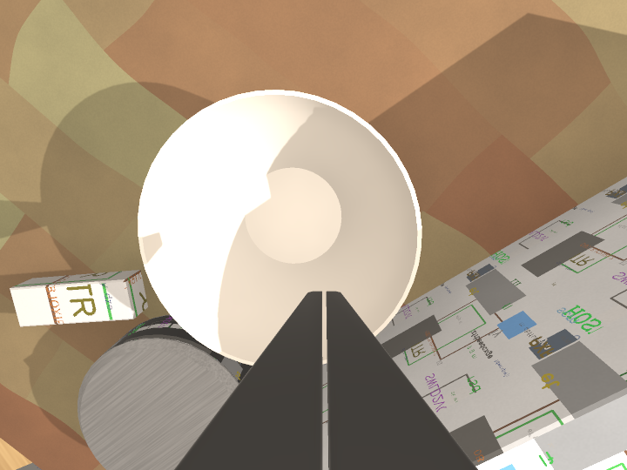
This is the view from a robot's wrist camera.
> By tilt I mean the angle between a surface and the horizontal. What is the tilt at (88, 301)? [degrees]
0
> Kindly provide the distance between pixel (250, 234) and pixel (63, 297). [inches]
3.8
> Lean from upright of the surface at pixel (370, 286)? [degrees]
29
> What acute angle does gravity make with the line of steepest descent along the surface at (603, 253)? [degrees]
0
